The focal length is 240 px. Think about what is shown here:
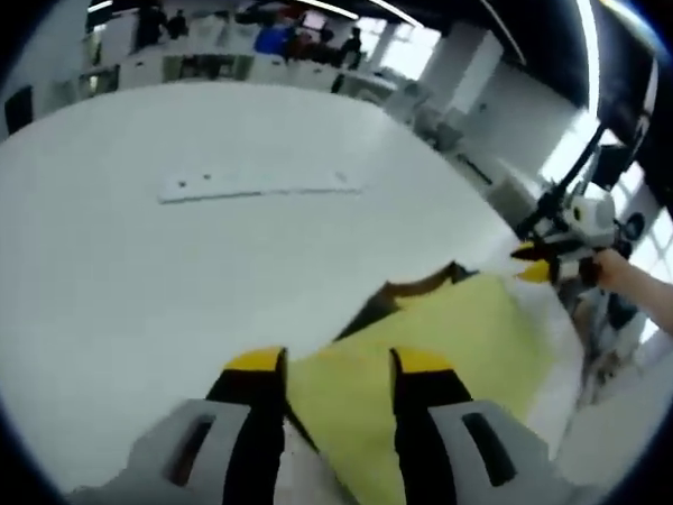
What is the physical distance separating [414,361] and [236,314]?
14.2 cm

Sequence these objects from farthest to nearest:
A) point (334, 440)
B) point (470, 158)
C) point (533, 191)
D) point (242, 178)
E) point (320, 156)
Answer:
point (470, 158) → point (533, 191) → point (320, 156) → point (242, 178) → point (334, 440)

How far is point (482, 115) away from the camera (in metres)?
3.39

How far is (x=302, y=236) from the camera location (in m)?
0.26

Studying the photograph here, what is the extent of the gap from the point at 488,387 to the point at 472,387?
0.094 feet

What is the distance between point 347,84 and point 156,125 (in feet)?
11.15

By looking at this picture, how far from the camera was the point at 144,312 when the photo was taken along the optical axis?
0.14 m

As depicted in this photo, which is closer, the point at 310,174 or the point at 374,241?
the point at 374,241

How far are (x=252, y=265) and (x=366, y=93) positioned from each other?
210.1 centimetres

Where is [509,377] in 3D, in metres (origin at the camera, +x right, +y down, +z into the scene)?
(0.215, 0.156, 0.207)

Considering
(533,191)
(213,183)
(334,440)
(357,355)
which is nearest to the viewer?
(334,440)

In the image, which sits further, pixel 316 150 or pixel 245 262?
pixel 316 150

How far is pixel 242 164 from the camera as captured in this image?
0.30 metres

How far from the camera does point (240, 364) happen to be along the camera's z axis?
8.8 cm

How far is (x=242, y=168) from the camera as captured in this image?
0.29m

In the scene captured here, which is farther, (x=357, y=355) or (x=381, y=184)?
(x=381, y=184)

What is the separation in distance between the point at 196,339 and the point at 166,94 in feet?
2.13

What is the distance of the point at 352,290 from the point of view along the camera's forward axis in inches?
9.14

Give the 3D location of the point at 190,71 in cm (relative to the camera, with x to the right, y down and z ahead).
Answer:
(-234.3, -288.2, 241.7)

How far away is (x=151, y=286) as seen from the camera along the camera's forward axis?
15.7cm

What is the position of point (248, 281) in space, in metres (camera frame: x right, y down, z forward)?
(-0.077, 0.025, 0.199)

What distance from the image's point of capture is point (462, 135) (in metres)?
2.73

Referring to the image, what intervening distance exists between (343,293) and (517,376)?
0.26 metres
